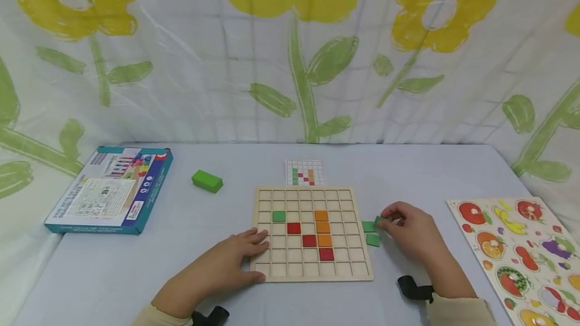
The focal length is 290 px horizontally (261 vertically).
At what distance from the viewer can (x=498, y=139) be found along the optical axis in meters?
0.753

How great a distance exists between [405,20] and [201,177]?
525mm

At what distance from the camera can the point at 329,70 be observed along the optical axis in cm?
57.1

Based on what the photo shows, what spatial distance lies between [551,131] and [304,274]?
617 millimetres

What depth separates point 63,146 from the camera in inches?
22.55

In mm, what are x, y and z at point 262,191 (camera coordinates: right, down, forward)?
(-61, 71, 649)

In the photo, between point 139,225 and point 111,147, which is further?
point 111,147

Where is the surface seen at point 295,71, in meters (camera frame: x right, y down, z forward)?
(0.012, -0.209, 0.584)

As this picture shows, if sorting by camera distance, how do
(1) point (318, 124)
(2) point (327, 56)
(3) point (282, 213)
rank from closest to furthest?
(2) point (327, 56) → (3) point (282, 213) → (1) point (318, 124)

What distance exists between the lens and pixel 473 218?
62.1cm

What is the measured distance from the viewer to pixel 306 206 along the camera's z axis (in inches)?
24.61

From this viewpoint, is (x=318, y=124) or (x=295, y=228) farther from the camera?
(x=318, y=124)

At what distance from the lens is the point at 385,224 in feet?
1.824

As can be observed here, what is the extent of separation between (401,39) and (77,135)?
0.682 m

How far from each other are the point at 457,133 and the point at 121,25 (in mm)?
798

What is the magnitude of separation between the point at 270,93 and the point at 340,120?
0.178m

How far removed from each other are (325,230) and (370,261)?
4.06 inches

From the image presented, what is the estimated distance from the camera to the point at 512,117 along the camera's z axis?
0.692 metres

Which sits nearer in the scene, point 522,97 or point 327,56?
point 327,56

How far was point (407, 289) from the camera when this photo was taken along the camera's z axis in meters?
0.508

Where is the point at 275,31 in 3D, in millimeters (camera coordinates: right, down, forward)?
(-26, -264, 509)

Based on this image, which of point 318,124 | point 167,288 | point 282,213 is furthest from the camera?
point 318,124

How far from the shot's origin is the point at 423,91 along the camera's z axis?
63.6cm
